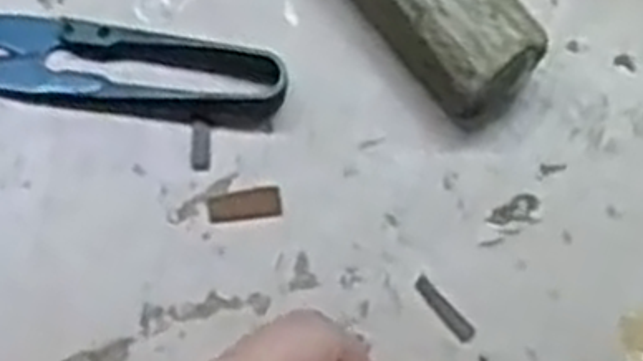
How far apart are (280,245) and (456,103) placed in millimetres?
60

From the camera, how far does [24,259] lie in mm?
340

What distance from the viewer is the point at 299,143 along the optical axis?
1.176 ft

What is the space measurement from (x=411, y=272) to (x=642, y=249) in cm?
6.2

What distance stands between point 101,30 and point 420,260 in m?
0.108

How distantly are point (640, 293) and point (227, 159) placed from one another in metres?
0.115

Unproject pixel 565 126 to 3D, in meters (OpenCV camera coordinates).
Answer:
(0.067, -0.015, 0.365)

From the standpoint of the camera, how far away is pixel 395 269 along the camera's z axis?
0.346 m

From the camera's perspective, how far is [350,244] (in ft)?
1.143

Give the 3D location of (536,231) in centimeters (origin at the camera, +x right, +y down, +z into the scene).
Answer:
(5.7, 1.4, 35.4)

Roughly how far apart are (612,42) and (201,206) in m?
0.125

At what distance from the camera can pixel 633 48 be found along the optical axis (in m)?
0.375

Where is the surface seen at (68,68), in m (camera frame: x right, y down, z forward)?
(-0.070, -0.031, 0.358)

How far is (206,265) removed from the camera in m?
0.343

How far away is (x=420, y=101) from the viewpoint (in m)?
0.364

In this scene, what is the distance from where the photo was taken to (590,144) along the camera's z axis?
1.193ft

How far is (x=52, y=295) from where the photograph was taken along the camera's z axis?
0.336m

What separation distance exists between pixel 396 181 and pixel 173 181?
0.200ft
